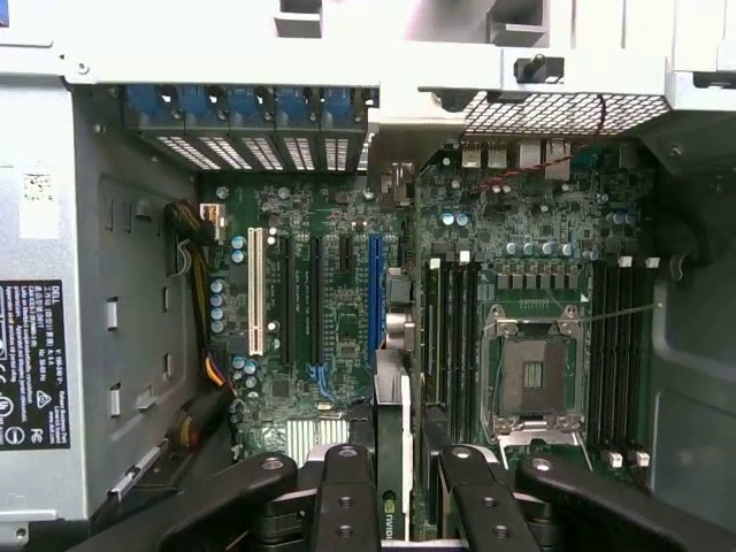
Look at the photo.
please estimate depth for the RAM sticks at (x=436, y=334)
The RAM sticks at (x=436, y=334) lies at roughly 12.7 inches from the camera.

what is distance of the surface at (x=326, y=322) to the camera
The range from the camera to the surface at (x=326, y=322) is 12.6 inches.

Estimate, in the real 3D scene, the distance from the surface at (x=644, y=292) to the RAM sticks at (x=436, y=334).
The RAM sticks at (x=436, y=334) lies at a distance from the surface at (x=644, y=292) of about 6.3 inches.

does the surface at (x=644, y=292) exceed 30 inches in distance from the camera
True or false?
false

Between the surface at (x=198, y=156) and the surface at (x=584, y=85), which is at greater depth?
From the camera's viewpoint, the farther of the surface at (x=198, y=156) and the surface at (x=584, y=85) is the surface at (x=198, y=156).

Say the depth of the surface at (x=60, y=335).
The camera sees the surface at (x=60, y=335) at a depth of 6.6 inches.

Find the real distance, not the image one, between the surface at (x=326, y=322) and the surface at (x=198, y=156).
Taking depth into account, the surface at (x=326, y=322) and the surface at (x=198, y=156) are 5.3 inches apart.

